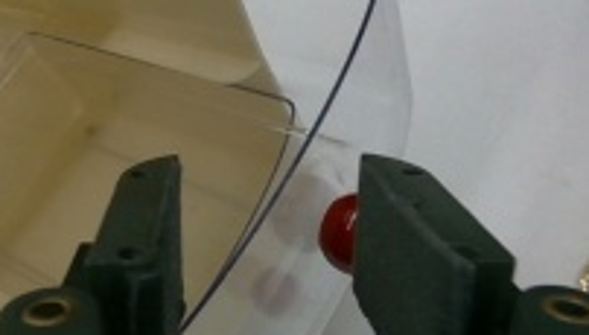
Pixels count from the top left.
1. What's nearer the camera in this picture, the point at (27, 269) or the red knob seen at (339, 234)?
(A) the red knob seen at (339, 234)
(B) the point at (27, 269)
(A) the red knob seen at (339, 234)
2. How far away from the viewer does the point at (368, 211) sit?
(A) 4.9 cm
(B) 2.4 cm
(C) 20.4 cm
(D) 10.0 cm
(D) 10.0 cm
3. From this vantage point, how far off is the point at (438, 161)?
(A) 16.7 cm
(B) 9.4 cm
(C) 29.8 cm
(C) 29.8 cm
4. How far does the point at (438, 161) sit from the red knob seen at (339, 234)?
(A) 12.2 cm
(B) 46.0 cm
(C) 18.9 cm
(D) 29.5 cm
(C) 18.9 cm
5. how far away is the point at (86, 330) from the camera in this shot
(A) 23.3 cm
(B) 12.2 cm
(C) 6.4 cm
(C) 6.4 cm
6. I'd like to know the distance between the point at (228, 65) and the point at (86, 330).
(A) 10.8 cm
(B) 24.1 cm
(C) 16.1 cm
(C) 16.1 cm
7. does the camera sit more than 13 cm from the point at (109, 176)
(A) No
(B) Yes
(B) Yes
